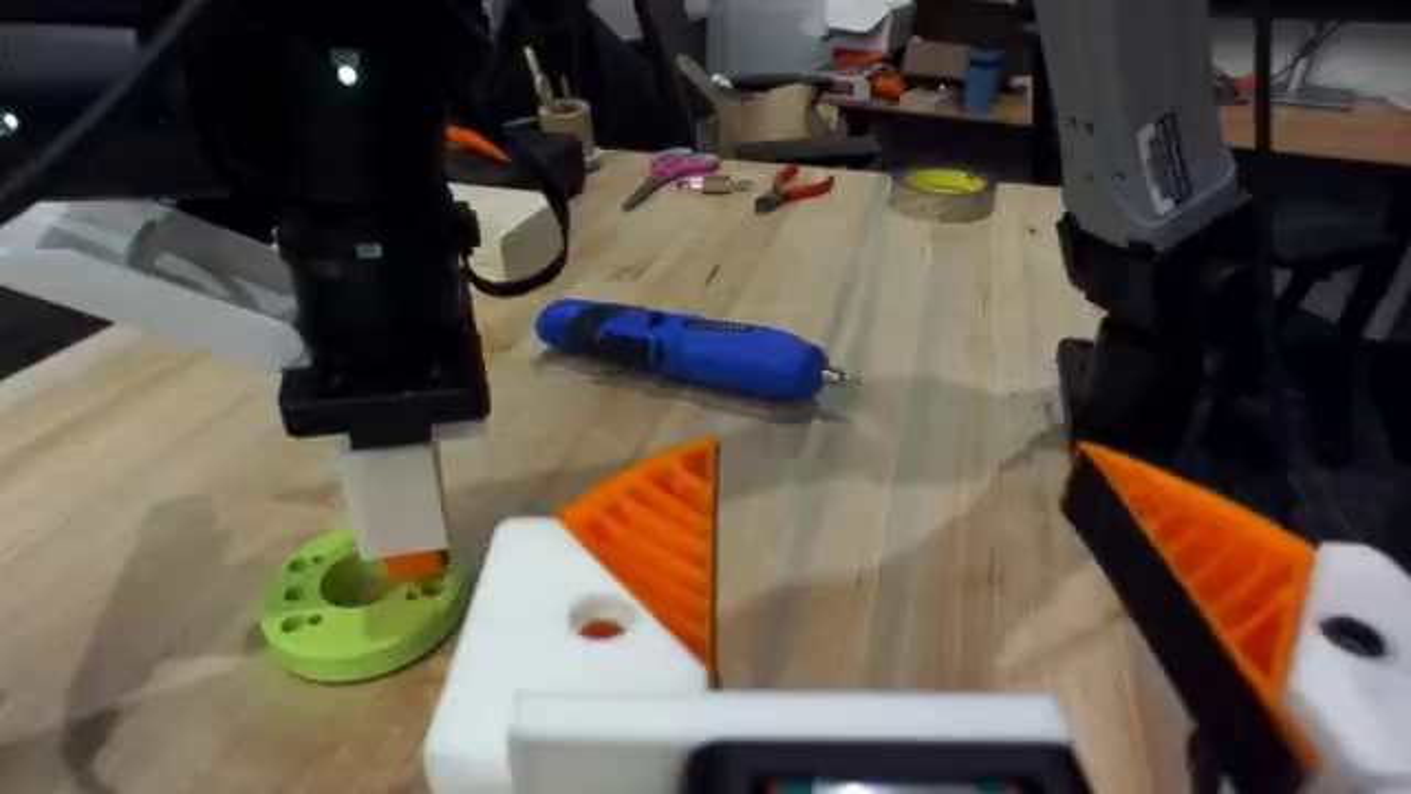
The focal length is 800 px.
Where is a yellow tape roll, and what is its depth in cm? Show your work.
Position in the image: (938, 195)
Edges: (890, 189), (993, 200)
Apparent size = √((993 - 890)² + (200 - 189)²) = 104 px
Physical size ≈ 10.2 cm
Distance = focal length · physical size / apparent size = 800 · 10.2 / 104 = 78.5 cm
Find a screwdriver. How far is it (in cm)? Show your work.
Position in the image: (717, 353)
Edges: (539, 318), (844, 379)
Apparent size = √((844 - 539)² + (379 - 318)²) = 311 px
Physical size ≈ 21.4 cm
Distance = focal length · physical size / apparent size = 800 · 21.4 / 311 = 55.0 cm
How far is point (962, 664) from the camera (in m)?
0.346
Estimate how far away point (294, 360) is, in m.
0.272
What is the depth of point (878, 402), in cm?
52.4
